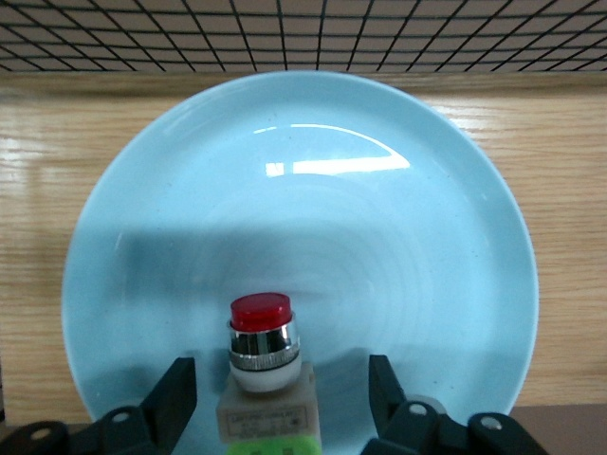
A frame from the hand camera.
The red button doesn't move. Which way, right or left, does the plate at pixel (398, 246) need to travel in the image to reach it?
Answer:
left
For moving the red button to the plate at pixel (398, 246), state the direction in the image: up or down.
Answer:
up
